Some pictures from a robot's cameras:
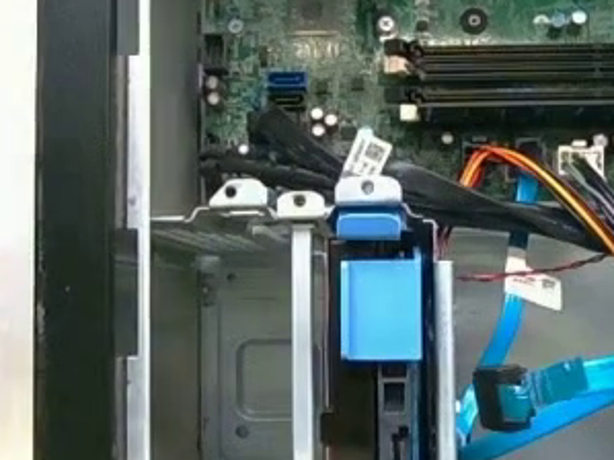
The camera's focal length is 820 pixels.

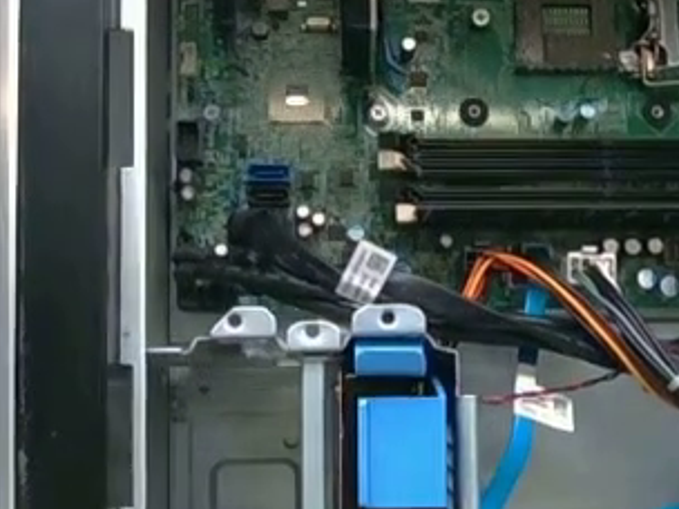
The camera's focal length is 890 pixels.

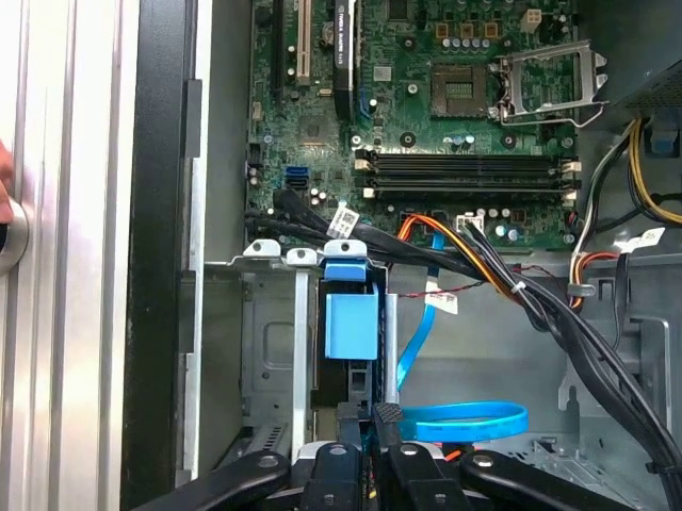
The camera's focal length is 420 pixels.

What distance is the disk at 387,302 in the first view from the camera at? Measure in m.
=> 0.210
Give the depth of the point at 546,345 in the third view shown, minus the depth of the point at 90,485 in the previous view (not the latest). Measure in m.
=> 0.135
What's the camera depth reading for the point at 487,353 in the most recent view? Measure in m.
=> 0.324
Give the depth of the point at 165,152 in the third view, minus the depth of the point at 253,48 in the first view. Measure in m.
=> -0.206
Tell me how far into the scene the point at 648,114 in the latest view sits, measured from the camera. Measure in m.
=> 0.291
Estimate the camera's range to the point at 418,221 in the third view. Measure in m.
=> 0.282
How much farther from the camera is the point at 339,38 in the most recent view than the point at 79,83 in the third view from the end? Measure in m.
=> 0.044
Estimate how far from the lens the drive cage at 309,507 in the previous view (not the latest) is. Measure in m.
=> 0.207
